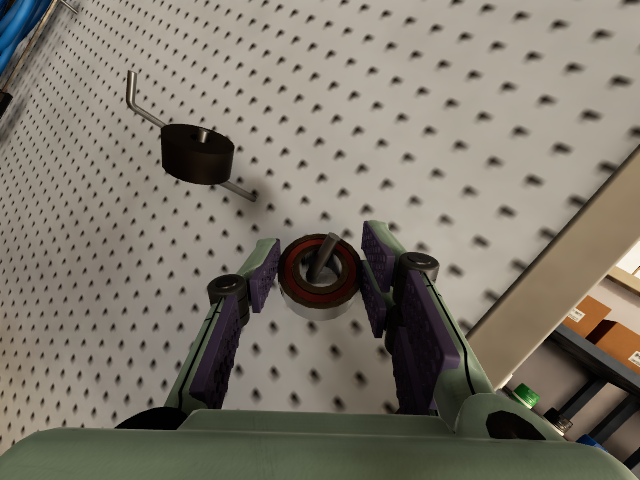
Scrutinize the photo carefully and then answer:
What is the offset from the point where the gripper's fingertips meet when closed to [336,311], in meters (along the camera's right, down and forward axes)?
(0.009, 0.026, 0.002)

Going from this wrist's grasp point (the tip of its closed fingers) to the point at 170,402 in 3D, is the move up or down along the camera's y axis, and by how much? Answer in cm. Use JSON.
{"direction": "down", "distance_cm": 2.4}

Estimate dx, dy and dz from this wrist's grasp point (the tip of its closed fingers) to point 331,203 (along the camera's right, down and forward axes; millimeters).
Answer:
(11, -52, 104)

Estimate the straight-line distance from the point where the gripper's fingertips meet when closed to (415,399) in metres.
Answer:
0.08

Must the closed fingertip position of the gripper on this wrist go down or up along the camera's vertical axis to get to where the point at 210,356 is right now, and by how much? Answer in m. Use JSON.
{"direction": "down", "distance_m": 0.017}

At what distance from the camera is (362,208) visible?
0.727 ft

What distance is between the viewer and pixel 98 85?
447mm

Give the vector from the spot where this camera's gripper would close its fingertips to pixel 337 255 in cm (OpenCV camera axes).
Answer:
(1.1, -0.5, 1.5)

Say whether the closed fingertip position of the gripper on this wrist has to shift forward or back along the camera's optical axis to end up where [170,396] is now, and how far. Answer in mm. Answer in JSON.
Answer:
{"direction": "back", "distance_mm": 73}

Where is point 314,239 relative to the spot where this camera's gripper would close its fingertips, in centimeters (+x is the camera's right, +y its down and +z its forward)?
(-0.4, -1.5, 2.3)

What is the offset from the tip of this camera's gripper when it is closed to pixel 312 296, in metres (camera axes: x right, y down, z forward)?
(-0.004, 0.017, -0.001)

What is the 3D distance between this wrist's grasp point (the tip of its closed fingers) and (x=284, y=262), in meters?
0.02

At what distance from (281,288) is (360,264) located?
0.162 ft

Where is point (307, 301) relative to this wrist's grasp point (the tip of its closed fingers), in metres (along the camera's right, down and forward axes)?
(-0.007, 0.019, -0.003)

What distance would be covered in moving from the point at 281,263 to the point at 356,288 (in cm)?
4.7

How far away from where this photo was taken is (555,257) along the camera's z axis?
0.533 ft

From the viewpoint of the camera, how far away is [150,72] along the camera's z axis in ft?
1.28

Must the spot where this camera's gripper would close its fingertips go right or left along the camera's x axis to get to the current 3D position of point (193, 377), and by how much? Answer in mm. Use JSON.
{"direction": "left", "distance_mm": 32}

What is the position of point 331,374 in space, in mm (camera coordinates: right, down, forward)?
(10, 120, 207)

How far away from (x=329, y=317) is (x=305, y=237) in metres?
0.05
